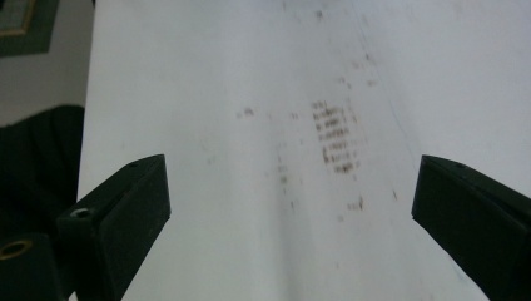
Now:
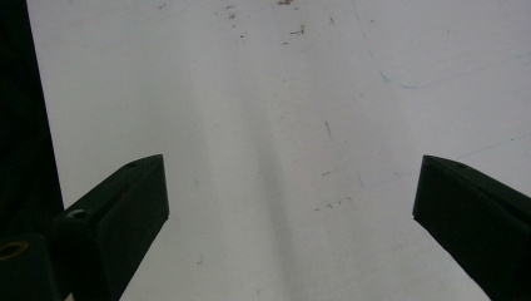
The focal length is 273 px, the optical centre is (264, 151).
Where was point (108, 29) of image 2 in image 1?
hidden
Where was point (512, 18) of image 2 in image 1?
out of view
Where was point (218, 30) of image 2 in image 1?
[267, 194]
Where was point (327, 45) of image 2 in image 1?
[389, 227]
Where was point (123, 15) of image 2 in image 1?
[171, 166]
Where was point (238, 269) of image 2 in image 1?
out of view
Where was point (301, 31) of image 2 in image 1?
[359, 206]
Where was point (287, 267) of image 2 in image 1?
out of view
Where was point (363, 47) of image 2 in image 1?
hidden
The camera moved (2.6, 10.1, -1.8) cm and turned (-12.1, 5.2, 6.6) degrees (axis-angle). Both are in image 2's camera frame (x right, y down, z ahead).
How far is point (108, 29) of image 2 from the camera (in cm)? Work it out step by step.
Match in image 1: hidden, so can't triangulate
Depth by eye ≈ 25.2 cm
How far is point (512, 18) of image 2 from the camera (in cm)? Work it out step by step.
Match in image 1: out of view, so can't triangulate
Depth by eye ≈ 26.3 cm
